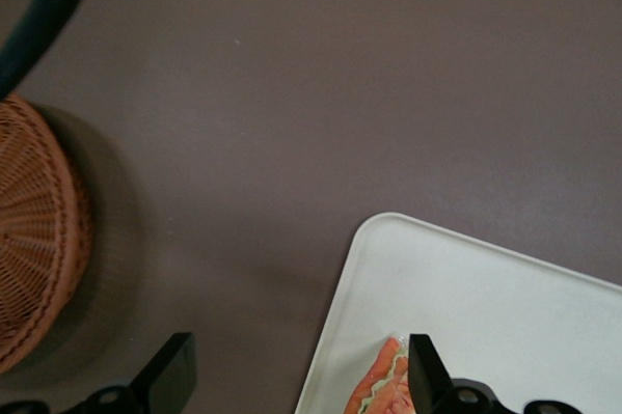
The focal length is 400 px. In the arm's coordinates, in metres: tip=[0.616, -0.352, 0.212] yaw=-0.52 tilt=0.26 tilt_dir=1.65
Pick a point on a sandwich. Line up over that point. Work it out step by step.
Sandwich: pixel (379, 408)
Going straight down, the gripper lands at: (353, 281)
Offset right in the image ≈ 0.024 m
Offset up in the image ≈ -0.083 m
Image right, in the arm's axes = (cos(yaw), sin(yaw)) = (cos(-0.52), sin(-0.52)) = (0.868, -0.497)
Image up, in the arm's axes = (-sin(yaw), cos(yaw)) = (0.497, 0.868)
Move = offset right * image right + offset up * image up = 0.024 * (0.868, -0.497) + (-0.083) * (0.497, 0.868) = (-0.020, -0.084) m
Target = tip + move = (0.616, -0.352) + (-0.020, -0.084) = (0.596, -0.436) m
Distance to move = sqrt((-0.020)^2 + (-0.084)^2) = 0.086 m
Lined up to begin with (within 0.02 m)? 0.086 >= 0.02, so no
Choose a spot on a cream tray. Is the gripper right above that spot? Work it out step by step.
Cream tray: pixel (520, 313)
Going straight down, the gripper lands at: (353, 281)
Offset right in the image ≈ 0.144 m
Offset up in the image ≈ -0.027 m
Image right, in the arm's axes = (cos(yaw), sin(yaw)) = (cos(-0.52), sin(-0.52)) = (0.868, -0.497)
Image up, in the arm's axes = (-sin(yaw), cos(yaw)) = (0.497, 0.868)
Move = offset right * image right + offset up * image up = 0.144 * (0.868, -0.497) + (-0.027) * (0.497, 0.868) = (0.112, -0.095) m
Target = tip + move = (0.616, -0.352) + (0.112, -0.095) = (0.728, -0.447) m
Distance to move = sqrt(0.112^2 + (-0.095)^2) = 0.147 m
Lined up (within 0.02 m)? 0.147 >= 0.02, so no
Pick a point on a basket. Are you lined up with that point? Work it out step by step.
Basket: pixel (32, 240)
Going straight down, the gripper lands at: (353, 281)
Offset right in the image ≈ -0.317 m
Offset up in the image ≈ 0.040 m
Image right, in the arm's axes = (cos(yaw), sin(yaw)) = (cos(-0.52), sin(-0.52)) = (0.868, -0.497)
Image up, in the arm's axes = (-sin(yaw), cos(yaw)) = (0.497, 0.868)
Move = offset right * image right + offset up * image up = -0.317 * (0.868, -0.497) + 0.040 * (0.497, 0.868) = (-0.255, 0.192) m
Target = tip + move = (0.616, -0.352) + (-0.255, 0.192) = (0.361, -0.160) m
Distance to move = sqrt((-0.255)^2 + 0.192^2) = 0.319 m
Lined up (within 0.02 m)? 0.319 >= 0.02, so no
